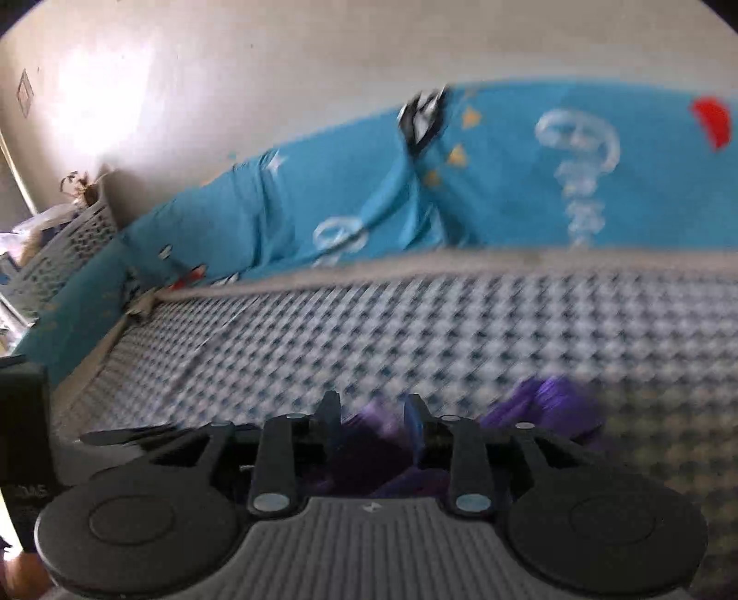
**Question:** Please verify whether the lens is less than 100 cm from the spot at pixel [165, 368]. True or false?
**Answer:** true

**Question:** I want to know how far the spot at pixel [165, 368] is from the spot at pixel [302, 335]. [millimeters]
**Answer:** 237 mm

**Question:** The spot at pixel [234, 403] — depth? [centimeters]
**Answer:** 33.3 cm

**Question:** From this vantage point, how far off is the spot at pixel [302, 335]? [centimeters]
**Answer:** 37.0 cm

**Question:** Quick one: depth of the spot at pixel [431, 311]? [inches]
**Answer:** 12.7 in

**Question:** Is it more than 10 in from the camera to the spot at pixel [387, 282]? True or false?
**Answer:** true

